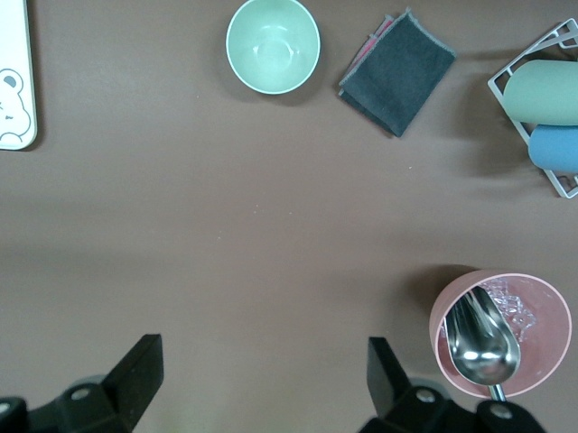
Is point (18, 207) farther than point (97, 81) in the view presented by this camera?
Yes

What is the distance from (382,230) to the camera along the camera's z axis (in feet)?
1.820

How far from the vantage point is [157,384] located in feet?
0.470

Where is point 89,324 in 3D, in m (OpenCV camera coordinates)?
(-0.335, 0.177, 0.576)

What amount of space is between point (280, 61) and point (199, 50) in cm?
11.7

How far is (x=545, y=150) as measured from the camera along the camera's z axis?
454mm

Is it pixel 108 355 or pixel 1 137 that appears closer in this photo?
pixel 1 137

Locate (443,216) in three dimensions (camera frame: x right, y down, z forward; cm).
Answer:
(24.2, -0.3, 55.3)

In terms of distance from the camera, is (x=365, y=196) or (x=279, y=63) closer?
(x=279, y=63)

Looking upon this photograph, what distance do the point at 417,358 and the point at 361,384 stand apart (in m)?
0.108

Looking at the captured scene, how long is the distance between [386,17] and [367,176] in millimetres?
224

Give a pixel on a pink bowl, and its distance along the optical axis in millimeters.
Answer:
(544, 347), 533 millimeters

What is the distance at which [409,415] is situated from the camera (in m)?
0.096

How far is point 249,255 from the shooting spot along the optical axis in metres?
0.558

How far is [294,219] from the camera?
54.8cm

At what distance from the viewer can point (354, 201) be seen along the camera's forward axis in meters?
0.544

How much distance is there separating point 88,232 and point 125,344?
0.652 feet

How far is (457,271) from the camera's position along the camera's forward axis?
57.3cm
